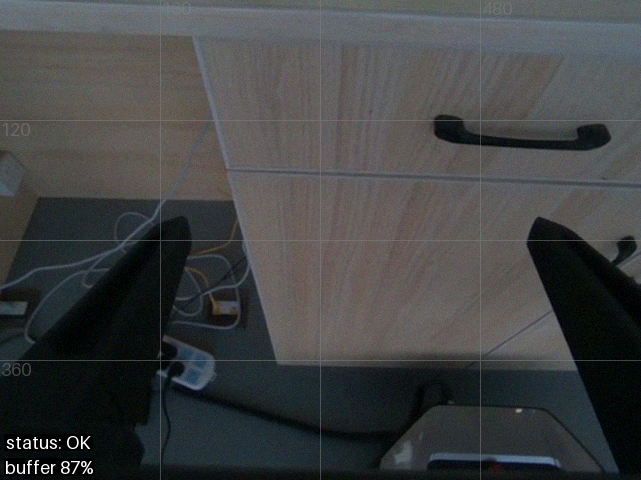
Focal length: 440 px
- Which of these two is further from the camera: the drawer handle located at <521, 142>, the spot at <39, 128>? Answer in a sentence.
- In this photo, of the drawer handle located at <521, 142> and the spot at <39, 128>, the more distant one is the spot at <39, 128>.
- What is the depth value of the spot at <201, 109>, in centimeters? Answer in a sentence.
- The spot at <201, 109> lies at roughly 100.4 centimetres from the camera.
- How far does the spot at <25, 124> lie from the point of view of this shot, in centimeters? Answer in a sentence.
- From the lens, the spot at <25, 124> is about 105.4 centimetres away.
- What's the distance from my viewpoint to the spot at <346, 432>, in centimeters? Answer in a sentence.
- The camera sees the spot at <346, 432> at a depth of 105.2 centimetres.
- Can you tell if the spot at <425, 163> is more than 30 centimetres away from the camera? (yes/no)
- Yes.
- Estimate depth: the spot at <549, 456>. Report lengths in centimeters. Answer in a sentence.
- The depth of the spot at <549, 456> is 80.1 centimetres.
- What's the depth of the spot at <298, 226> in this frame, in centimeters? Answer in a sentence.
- Relative to the camera, the spot at <298, 226> sits at a depth of 49.4 centimetres.
